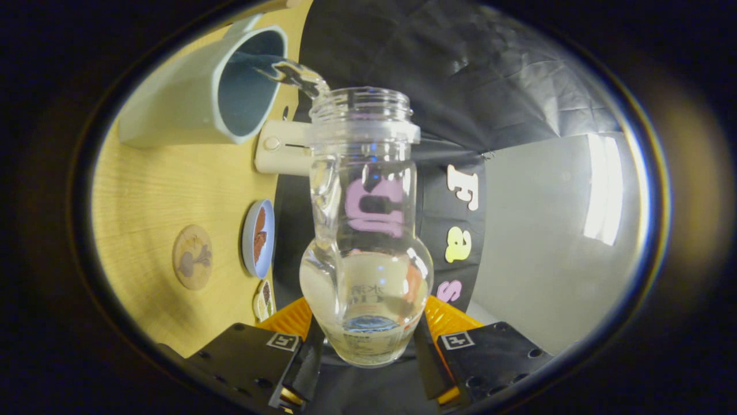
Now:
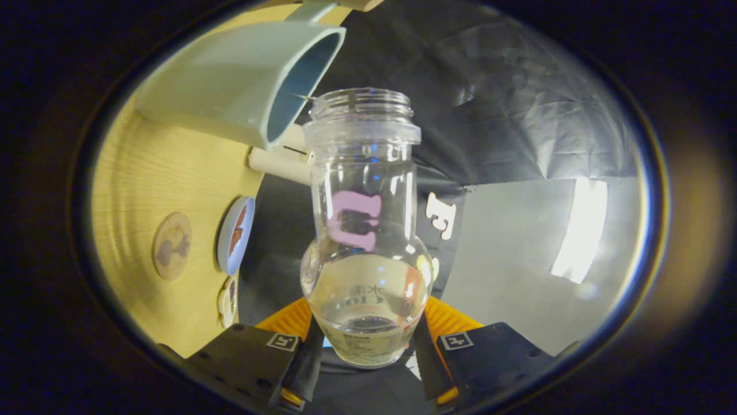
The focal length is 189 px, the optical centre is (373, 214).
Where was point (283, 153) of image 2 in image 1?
[288, 151]
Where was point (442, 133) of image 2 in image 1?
[445, 104]
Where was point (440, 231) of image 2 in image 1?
[466, 203]
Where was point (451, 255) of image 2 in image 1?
[481, 226]
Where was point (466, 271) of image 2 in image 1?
[500, 241]
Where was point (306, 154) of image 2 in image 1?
[309, 149]
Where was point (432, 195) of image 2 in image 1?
[450, 167]
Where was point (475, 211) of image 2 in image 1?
[498, 179]
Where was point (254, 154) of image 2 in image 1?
[258, 157]
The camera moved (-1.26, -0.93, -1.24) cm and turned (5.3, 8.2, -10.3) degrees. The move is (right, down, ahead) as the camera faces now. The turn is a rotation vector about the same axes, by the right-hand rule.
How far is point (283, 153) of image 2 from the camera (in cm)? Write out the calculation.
In image 1: (288, 151)
Lens distortion: too large to triangulate
Depth ~ 34.4 cm
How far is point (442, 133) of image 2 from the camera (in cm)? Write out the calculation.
In image 1: (445, 104)
Lens distortion: too large to triangulate
Depth ~ 94.1 cm
